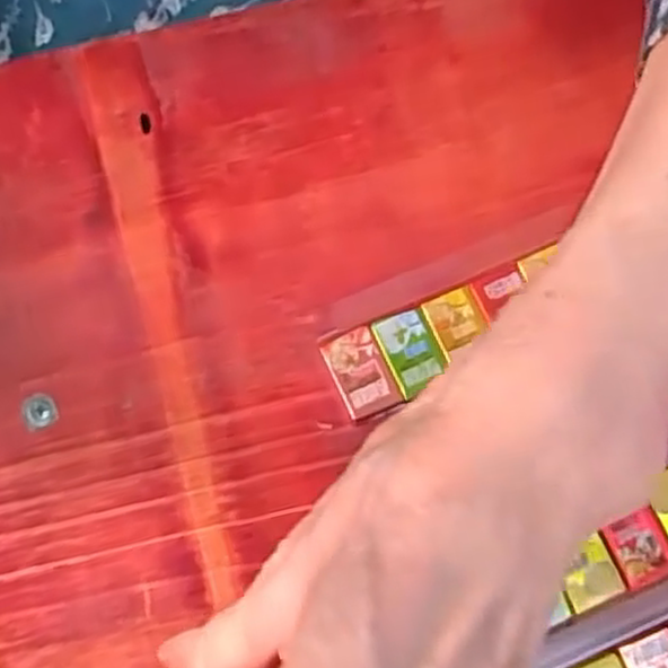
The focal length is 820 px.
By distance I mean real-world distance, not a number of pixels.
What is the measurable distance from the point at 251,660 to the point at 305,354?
9.5cm

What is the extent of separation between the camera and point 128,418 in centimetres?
24.7

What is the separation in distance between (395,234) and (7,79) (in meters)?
0.139

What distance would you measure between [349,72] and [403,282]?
0.076 meters

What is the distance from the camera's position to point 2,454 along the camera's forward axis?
242 millimetres

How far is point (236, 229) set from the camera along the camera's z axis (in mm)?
264

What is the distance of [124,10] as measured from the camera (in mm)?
295

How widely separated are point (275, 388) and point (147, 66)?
0.118 meters

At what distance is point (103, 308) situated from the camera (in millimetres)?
255

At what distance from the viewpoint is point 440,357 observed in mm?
248

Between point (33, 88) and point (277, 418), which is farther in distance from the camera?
point (33, 88)

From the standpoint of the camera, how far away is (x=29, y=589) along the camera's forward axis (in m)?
0.233

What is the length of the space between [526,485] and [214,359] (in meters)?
0.117

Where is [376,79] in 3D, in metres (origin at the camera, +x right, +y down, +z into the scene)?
(0.014, -0.085, 0.279)

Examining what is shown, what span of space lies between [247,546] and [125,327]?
77mm

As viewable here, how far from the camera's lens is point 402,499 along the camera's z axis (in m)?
0.164

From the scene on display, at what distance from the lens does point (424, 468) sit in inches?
6.54

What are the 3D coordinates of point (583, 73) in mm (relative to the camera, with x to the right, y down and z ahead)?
(85, -88, 285)

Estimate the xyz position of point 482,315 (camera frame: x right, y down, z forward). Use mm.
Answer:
(45, -5, 251)
